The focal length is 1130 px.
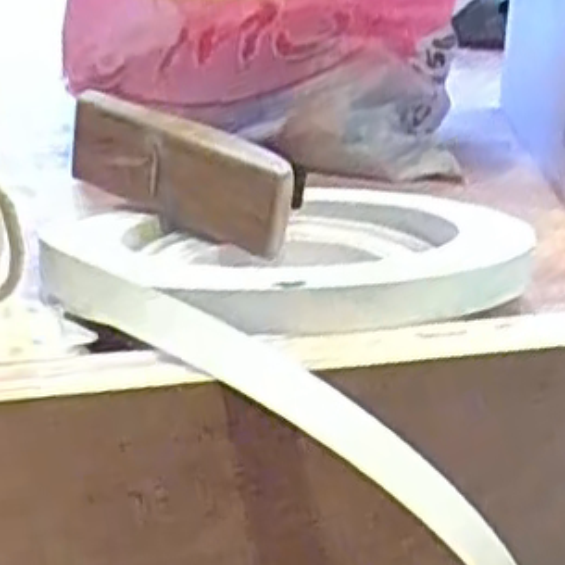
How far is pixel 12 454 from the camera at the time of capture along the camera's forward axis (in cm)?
46.7

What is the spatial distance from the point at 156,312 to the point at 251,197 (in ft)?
0.531

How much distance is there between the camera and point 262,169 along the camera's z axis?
0.647 meters

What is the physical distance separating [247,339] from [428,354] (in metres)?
0.085

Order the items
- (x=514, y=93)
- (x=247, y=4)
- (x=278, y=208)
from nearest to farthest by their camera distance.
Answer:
(x=278, y=208) < (x=247, y=4) < (x=514, y=93)

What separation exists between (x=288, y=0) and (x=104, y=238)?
0.794ft

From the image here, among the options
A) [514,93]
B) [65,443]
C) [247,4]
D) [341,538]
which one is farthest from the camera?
[514,93]

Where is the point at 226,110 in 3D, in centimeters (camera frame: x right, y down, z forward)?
(-4.1, -12.7, 85.7)

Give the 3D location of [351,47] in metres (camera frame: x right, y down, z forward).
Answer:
(0.050, -0.171, 0.851)

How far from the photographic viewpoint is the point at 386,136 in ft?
2.889

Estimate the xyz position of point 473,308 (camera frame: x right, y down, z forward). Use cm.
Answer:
(9.3, 1.3, 55.4)

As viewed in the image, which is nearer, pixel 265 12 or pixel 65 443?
pixel 65 443

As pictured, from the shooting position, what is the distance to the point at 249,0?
2.660ft

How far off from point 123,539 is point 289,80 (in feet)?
1.460

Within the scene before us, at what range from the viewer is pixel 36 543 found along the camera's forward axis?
48.9 centimetres

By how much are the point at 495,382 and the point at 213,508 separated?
0.140 metres

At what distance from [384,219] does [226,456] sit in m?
0.262

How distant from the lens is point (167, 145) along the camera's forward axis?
673mm

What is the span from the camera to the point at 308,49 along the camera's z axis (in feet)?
2.758

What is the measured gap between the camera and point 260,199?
65.5 centimetres

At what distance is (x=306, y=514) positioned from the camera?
1.694ft

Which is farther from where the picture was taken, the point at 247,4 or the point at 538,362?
the point at 247,4

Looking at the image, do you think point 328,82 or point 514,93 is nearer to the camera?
point 328,82
